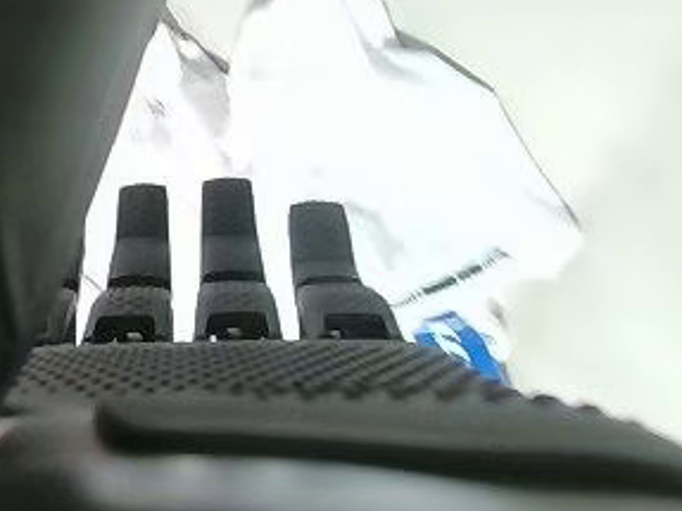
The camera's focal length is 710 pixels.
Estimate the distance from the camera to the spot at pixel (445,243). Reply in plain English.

About 14.8 in from the camera.

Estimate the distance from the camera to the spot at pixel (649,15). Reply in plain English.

About 11.6 in from the camera.

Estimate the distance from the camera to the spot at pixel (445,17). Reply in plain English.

About 13.4 in from the camera.

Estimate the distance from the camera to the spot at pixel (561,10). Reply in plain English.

About 12.3 in from the camera.

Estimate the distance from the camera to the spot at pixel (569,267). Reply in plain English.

About 15.2 in from the camera.

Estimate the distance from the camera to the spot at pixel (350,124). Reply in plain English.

About 14.3 in from the camera.

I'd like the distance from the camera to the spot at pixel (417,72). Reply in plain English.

I'd estimate 13.8 in.

